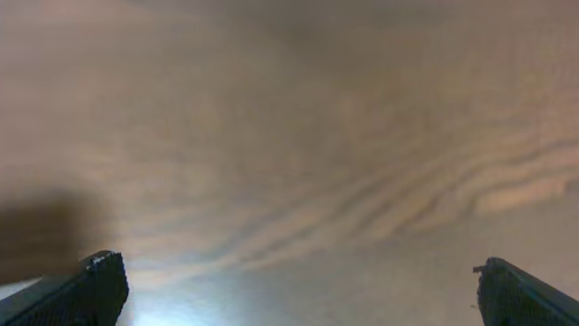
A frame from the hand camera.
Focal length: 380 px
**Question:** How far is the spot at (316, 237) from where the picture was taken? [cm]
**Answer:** 33.5

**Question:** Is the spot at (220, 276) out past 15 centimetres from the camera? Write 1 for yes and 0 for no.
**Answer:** 1

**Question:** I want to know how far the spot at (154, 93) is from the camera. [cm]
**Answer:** 32.8

